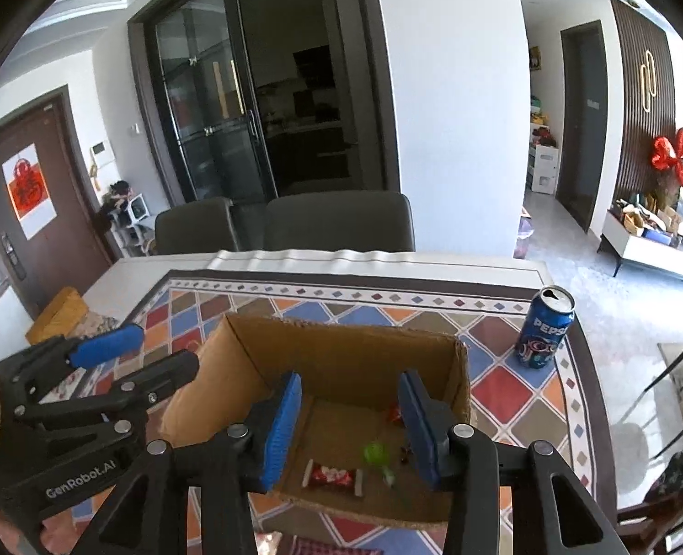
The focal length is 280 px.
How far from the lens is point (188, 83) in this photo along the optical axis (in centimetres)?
122.7

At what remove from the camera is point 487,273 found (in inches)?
19.56

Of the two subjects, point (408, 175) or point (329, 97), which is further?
point (329, 97)

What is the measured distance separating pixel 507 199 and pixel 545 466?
1.341 meters

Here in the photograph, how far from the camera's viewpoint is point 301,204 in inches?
25.75

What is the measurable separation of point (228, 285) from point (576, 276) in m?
2.058

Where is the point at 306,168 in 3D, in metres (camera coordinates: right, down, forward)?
(-0.438, -1.351, 3.274)

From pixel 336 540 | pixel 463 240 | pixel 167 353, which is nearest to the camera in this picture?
pixel 336 540

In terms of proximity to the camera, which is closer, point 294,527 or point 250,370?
point 294,527

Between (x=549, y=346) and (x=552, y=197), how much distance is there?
10.869 feet

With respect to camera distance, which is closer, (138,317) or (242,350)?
(242,350)

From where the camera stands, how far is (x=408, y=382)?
0.104 metres

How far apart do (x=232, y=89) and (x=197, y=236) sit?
100.5 cm

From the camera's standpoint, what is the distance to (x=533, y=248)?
1772 mm

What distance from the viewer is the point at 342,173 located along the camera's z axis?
125.86 inches

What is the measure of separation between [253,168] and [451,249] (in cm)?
119.1

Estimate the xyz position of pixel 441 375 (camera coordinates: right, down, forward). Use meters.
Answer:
(0.091, 0.088, 0.234)

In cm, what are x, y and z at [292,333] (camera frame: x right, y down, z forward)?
(-4.5, 5.1, 25.3)

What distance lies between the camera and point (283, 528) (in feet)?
0.671

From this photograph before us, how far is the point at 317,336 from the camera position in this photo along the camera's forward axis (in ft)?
0.808

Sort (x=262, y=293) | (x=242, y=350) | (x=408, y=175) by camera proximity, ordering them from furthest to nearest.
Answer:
(x=408, y=175)
(x=262, y=293)
(x=242, y=350)

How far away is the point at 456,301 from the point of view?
1.468ft

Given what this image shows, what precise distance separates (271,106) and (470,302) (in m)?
3.666
